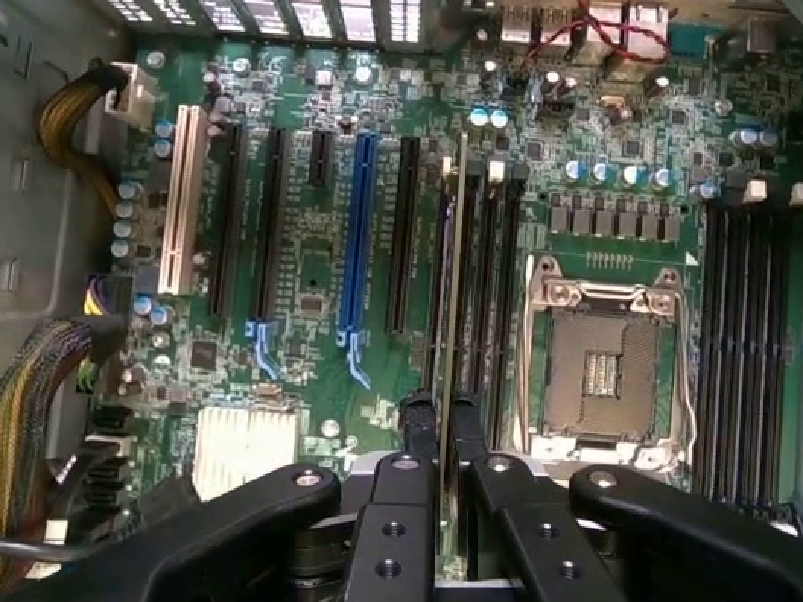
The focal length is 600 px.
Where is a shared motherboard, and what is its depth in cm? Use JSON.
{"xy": [353, 230], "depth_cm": 27.0}
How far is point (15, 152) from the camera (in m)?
0.218
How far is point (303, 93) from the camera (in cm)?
28.4
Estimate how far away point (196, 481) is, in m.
0.261
